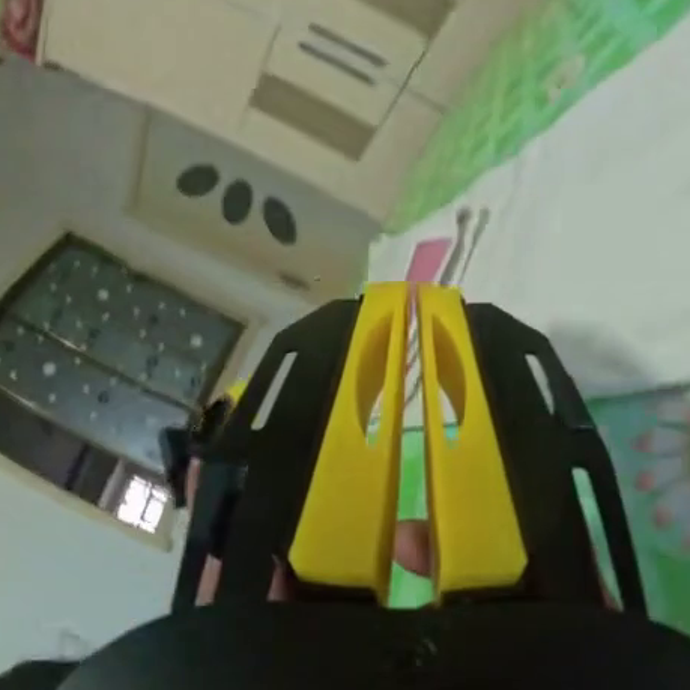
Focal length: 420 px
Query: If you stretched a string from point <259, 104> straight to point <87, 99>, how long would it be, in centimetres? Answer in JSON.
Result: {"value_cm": 151.7}
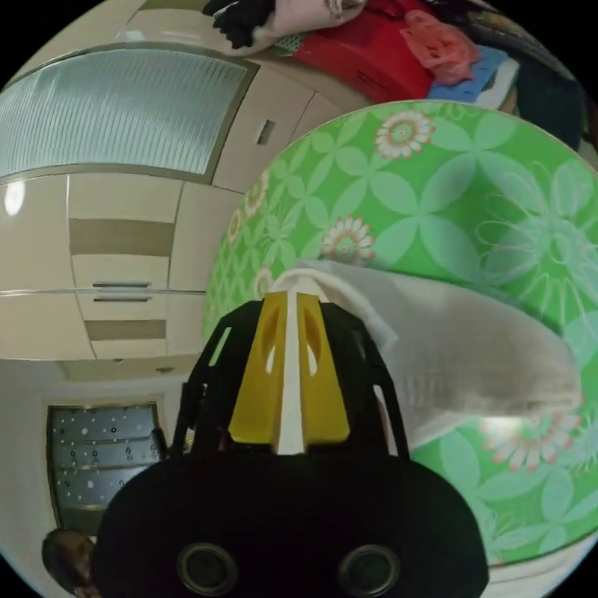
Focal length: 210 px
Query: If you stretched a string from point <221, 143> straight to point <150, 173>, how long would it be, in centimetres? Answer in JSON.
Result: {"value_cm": 26.5}
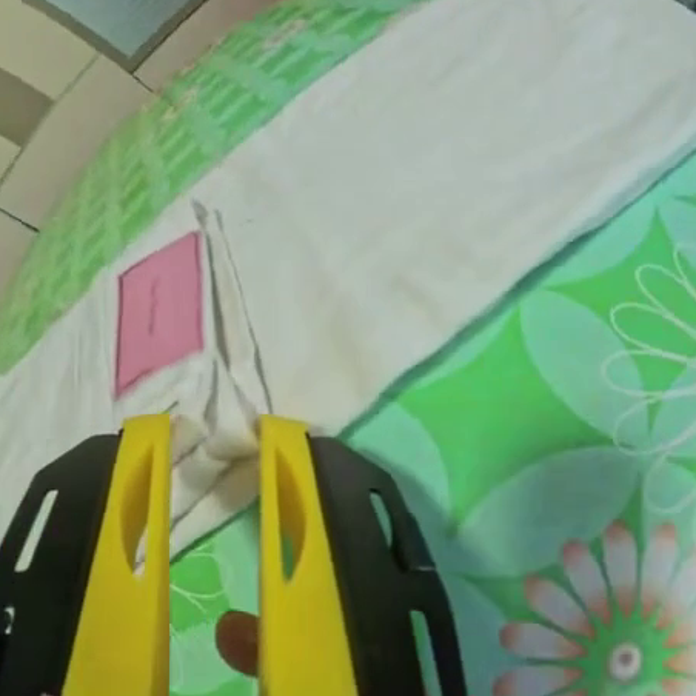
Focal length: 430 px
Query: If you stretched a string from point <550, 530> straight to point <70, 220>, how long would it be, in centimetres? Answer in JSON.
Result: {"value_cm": 79.6}
